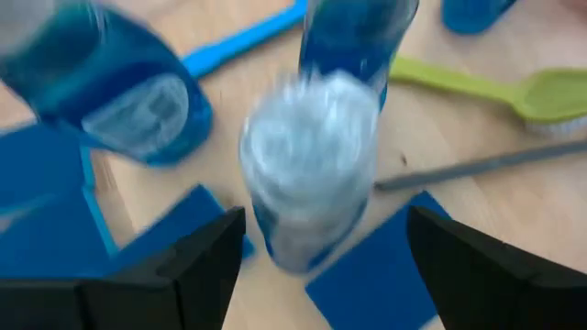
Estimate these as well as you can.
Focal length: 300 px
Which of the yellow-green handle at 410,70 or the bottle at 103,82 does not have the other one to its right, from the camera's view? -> The yellow-green handle.
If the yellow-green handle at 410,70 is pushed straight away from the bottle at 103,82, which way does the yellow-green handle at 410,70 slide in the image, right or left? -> Right.
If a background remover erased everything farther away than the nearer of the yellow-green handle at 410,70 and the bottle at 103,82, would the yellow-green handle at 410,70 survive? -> No.
